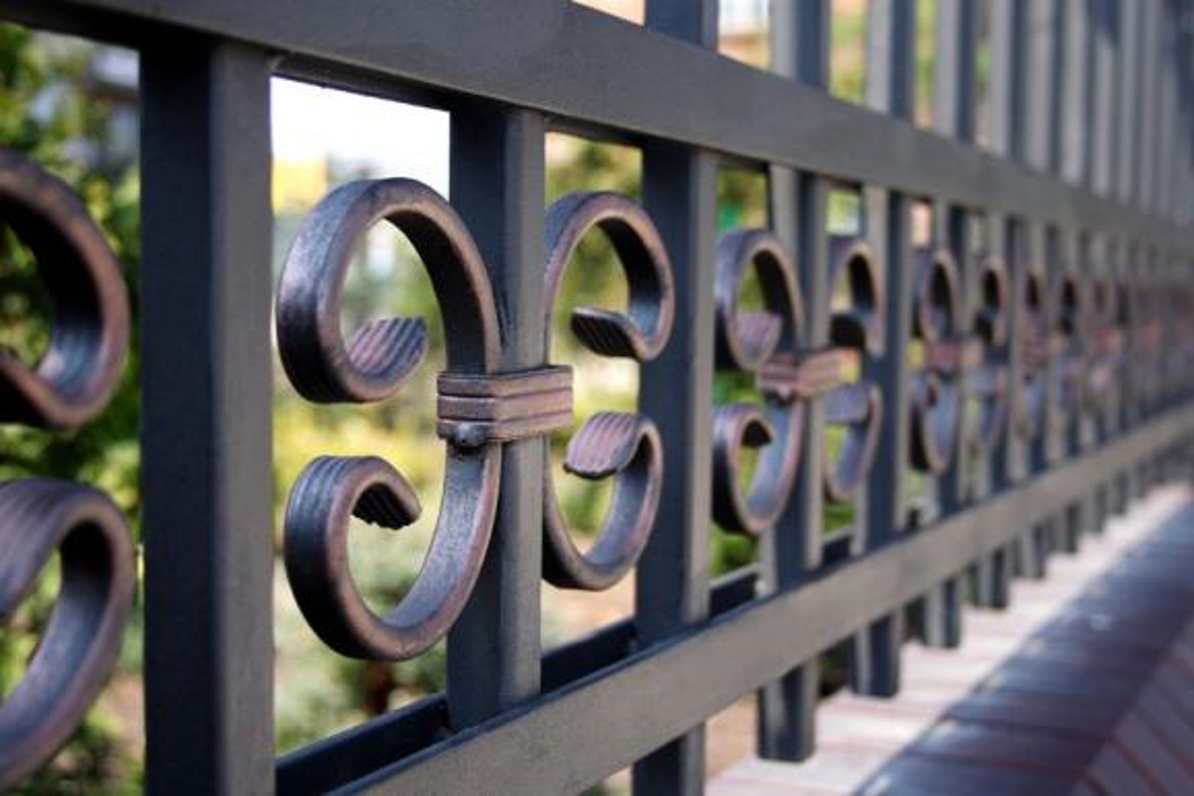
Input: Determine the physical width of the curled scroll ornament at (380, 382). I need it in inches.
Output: 2.1 in
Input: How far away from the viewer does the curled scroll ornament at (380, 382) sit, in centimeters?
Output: 67.7 cm
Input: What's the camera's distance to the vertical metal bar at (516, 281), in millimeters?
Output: 743 mm
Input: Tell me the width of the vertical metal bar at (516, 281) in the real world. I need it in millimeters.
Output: 24 mm
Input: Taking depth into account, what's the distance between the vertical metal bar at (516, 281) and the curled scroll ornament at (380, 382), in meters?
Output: 0.080 m
